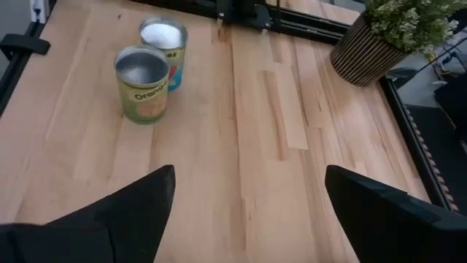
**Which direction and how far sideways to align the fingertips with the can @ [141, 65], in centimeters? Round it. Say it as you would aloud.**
Twelve centimetres left.

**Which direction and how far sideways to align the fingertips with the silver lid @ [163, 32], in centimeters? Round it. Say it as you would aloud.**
Eleven centimetres left.

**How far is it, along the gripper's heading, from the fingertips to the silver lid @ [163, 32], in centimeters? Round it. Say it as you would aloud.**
Twenty-six centimetres.

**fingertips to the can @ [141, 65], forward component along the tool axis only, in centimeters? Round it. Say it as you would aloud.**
Twenty-one centimetres.

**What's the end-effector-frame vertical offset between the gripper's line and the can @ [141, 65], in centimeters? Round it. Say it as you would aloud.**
Three centimetres up.

